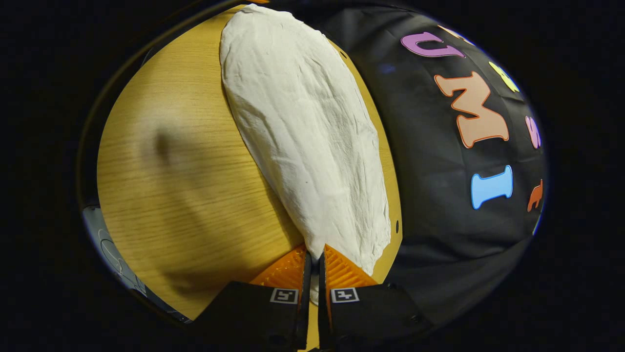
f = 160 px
When pixel (404, 121) and pixel (319, 245) are compared by camera distance, the farther is pixel (404, 121).
As the crow flies, pixel (404, 121) to pixel (319, 245) is 69.1 cm.
The z-distance from the camera to pixel (338, 192) is 18.3 cm.
Along the camera's viewing axis, pixel (416, 198) is 59.3 cm out.
Pixel (283, 260) has a depth from the camera of 10.3 cm.
Looking at pixel (374, 80) and pixel (223, 98), the one further back is pixel (374, 80).
The vector from pixel (283, 260) to pixel (416, 198) has a length of 69.1 cm.
